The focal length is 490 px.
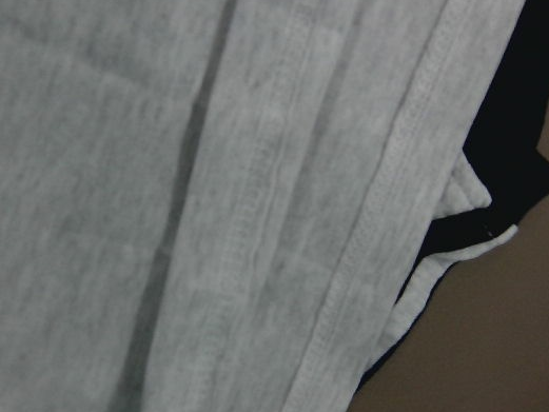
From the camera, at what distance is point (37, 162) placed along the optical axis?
11.3 centimetres

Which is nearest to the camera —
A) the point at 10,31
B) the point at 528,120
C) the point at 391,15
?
the point at 10,31

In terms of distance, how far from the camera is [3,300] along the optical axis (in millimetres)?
118

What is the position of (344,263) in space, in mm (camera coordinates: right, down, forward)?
(21, 17, 148)

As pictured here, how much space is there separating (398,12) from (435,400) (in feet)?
0.467

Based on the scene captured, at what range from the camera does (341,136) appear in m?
0.137

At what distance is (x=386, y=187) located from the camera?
14.5 cm

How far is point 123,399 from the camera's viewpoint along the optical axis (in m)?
0.136

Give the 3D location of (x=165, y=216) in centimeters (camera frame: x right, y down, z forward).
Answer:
(-2.8, 0.3, 12.6)

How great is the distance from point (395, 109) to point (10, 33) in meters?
0.100

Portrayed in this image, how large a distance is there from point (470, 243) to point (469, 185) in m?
0.019

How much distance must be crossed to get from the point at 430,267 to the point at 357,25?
0.082m

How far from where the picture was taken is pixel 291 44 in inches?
4.89

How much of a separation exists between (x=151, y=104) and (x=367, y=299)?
8.6 centimetres

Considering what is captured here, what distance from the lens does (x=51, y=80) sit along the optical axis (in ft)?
0.357

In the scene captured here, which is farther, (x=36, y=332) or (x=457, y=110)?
(x=457, y=110)

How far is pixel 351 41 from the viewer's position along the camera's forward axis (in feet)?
0.426

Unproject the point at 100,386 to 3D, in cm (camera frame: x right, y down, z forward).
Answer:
(-4.7, 4.9, 13.2)

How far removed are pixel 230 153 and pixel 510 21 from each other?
9.0cm

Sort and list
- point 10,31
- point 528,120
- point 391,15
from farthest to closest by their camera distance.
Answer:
1. point 528,120
2. point 391,15
3. point 10,31

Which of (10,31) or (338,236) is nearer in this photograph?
(10,31)

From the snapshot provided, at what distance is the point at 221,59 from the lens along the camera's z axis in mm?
120

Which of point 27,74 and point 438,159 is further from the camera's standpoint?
point 438,159
